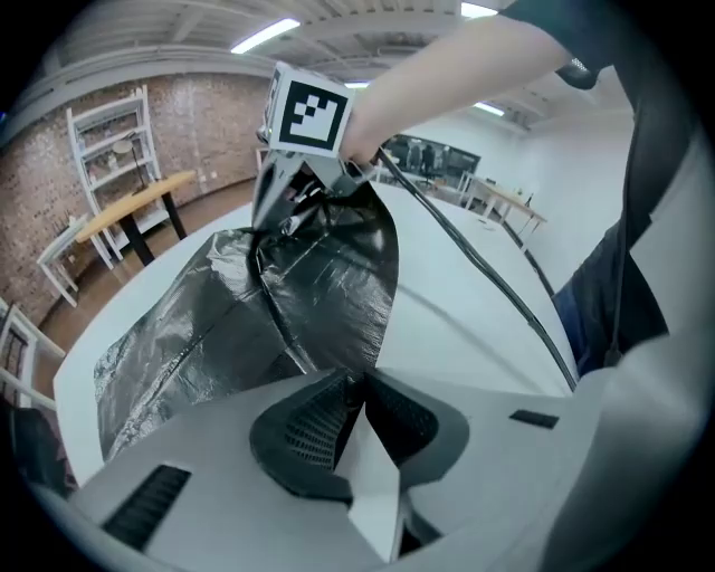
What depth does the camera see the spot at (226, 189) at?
About 264.9 cm

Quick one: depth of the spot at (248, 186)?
About 280.1 cm

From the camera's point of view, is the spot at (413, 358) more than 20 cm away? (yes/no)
No

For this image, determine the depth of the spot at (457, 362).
About 13.3 cm

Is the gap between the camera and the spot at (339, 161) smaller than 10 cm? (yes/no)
No

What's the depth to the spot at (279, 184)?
About 16.3 cm

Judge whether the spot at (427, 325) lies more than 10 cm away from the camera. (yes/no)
Yes

